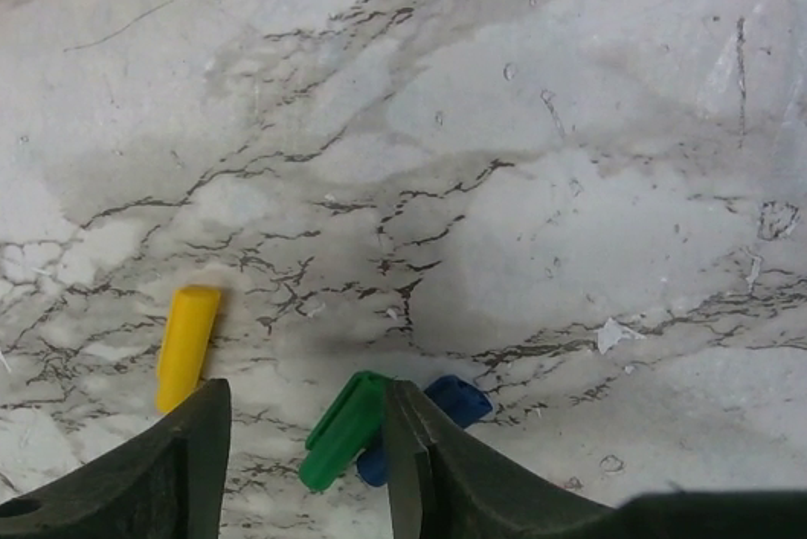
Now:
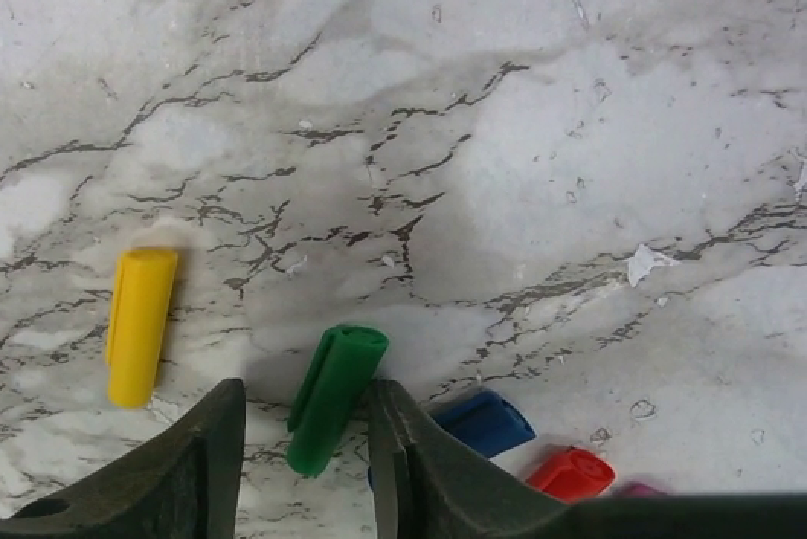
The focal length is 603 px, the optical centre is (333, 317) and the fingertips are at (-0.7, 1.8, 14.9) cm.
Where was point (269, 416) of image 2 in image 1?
[285, 435]
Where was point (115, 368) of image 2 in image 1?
[162, 382]
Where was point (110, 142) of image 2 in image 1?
[176, 200]
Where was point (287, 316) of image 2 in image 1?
[306, 352]
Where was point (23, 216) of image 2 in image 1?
[104, 252]
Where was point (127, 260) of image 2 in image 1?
[180, 294]
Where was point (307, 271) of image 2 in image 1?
[325, 316]
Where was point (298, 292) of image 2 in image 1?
[316, 333]
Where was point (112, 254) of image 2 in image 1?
[169, 288]
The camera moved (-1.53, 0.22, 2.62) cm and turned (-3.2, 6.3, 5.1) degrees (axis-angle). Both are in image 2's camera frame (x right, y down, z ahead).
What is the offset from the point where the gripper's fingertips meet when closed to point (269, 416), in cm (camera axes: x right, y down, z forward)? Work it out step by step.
Same point in image 1: (285, 435)
Lens distortion: small
Without the rotation = (285, 435) rotated by (3.2, -6.3, -5.1) degrees = (228, 409)
Parallax in x = 228 − 269 = -41 px
Pixels from centre = 228 − 333 = -105 px
Depth = (focal length × move right − pixels from centre × move ahead) / parallax = (603 × (-1.53) − (-105) × 2.62) / (-41) = (-922.59 − (-275.1)) / (-41) = -647.49 / (-41) = 15.8 cm
Right of the camera = (x − centre x) × depth / focal length = (269 − 333) × 15.8 / 603 = -1.7 cm
Down from the camera = (y − centre y) × depth / focal length = (416 − 317) × 15.8 / 603 = 2.6 cm
Offset = (right, down, depth) − fingertips = (-1.7, 2.6, 15.8) − (-0.7, 1.8, 14.9) = (-1.0, 0.8, 0.9) cm
Between the fingers? maybe
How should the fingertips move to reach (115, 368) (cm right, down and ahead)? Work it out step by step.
Same point in image 1: (162, 382)
Lens distortion: small
Without the rotation = (162, 382) rotated by (3.2, -6.3, -5.1) degrees = (94, 368)
Parallax in x = 94 − 115 = -21 px
Pixels from centre = 94 − 333 = -239 px
Depth = (focal length × move right − pixels from centre × move ahead) / parallax = (603 × (-1.53) − (-239) × 2.62) / (-21) = (-922.59 − (-626.18)) / (-21) = -296.41 / (-21) = 14.1 cm
Right of the camera = (x − centre x) × depth / focal length = (115 − 333) × 14.1 / 603 = -5.1 cm
Down from the camera = (y − centre y) × depth / focal length = (368 − 317) × 14.1 / 603 = 1.2 cm
Offset = (right, down, depth) − fingertips = (-5.1, 1.2, 14.1) − (-0.7, 1.8, 14.9) = (-4.4, -0.6, -0.8) cm
Between the fingers? maybe
